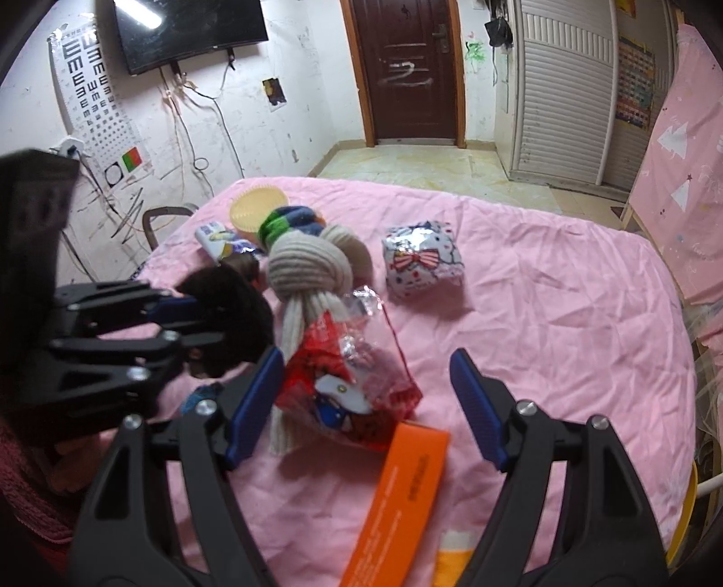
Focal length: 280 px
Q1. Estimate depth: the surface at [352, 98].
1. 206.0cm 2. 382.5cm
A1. 1.

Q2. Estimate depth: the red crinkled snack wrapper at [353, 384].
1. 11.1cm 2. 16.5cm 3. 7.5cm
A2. 1.

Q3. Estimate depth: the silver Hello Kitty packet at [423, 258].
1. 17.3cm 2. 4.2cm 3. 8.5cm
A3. 1.

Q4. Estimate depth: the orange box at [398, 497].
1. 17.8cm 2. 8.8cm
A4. 2.

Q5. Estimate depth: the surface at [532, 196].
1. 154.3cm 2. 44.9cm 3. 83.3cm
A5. 1.

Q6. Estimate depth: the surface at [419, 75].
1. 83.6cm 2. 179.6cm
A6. 2.

